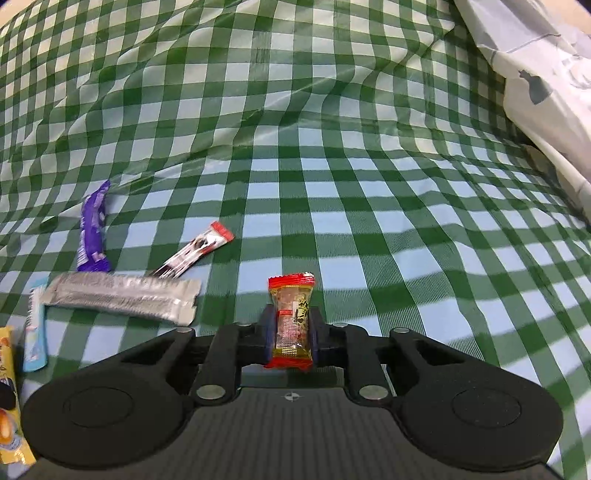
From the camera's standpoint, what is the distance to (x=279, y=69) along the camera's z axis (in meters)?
0.322

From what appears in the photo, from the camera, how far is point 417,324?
159mm

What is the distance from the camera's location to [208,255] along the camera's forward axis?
8.26 inches

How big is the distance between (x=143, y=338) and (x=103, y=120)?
1.065 ft

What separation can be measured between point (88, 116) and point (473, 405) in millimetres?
472

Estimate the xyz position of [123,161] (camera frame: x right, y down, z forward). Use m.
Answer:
(-0.223, -0.113, 0.303)

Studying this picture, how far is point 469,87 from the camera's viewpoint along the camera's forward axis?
14.92 inches

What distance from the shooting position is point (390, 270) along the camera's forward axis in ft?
0.639

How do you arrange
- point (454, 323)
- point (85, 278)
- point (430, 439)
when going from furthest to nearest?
point (85, 278), point (454, 323), point (430, 439)

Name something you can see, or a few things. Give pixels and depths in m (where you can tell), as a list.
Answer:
- silver packet (122,301): 0.168 m
- blue stick (35,331)
- purple bar (92,229): 0.205 m
- white plastic bag (536,81)
- small red-ended candy packet (291,321): 0.123 m
- green checked cloth (332,184): 0.286 m

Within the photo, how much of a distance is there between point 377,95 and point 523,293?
336 mm

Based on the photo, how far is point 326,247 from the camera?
0.214 m

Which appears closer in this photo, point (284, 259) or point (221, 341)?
point (221, 341)

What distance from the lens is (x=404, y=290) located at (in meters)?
0.181

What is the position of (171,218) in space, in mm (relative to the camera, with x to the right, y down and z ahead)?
(-116, -28, 245)

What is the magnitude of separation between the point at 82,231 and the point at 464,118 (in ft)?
1.924

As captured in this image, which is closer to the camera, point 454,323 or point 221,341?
point 221,341

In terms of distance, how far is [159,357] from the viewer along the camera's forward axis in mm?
75
